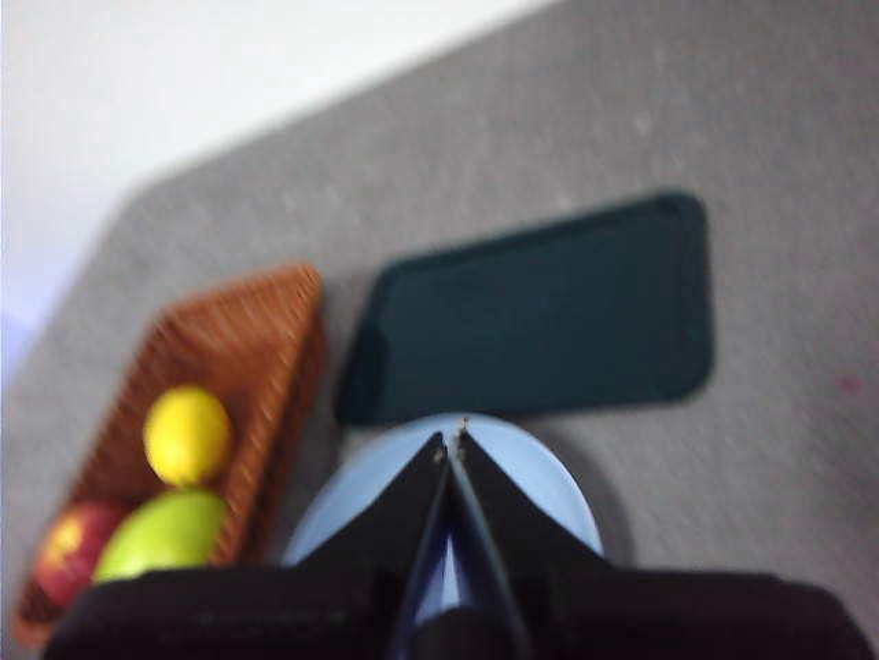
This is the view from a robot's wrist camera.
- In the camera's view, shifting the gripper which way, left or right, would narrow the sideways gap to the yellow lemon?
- left
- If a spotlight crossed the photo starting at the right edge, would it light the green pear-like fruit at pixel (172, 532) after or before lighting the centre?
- after
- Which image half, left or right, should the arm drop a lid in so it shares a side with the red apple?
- left
